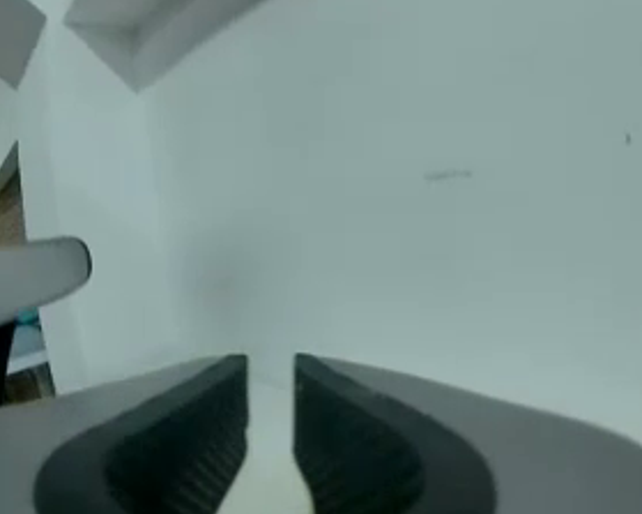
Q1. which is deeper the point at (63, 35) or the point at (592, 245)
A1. point at (63, 35)

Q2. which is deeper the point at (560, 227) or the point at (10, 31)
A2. point at (10, 31)

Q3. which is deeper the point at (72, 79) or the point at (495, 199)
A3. point at (72, 79)

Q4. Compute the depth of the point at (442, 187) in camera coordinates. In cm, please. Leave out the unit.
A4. 35.0

